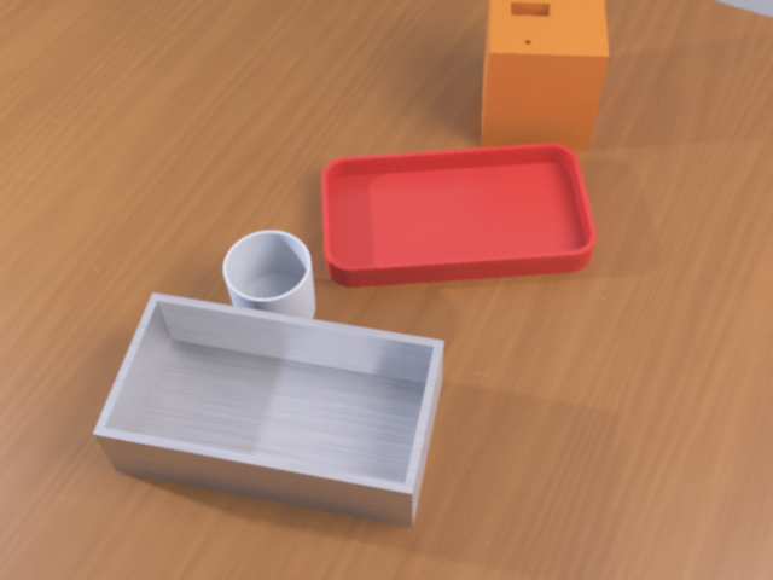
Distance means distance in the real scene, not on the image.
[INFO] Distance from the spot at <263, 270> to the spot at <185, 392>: 8.4 centimetres
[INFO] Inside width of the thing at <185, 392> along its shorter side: 7.4 centimetres
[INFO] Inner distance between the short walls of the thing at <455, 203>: 15.0 centimetres
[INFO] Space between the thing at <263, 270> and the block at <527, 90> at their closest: 15.0 centimetres
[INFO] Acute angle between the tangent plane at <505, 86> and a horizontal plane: 90 deg
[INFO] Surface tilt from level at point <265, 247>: 89 deg
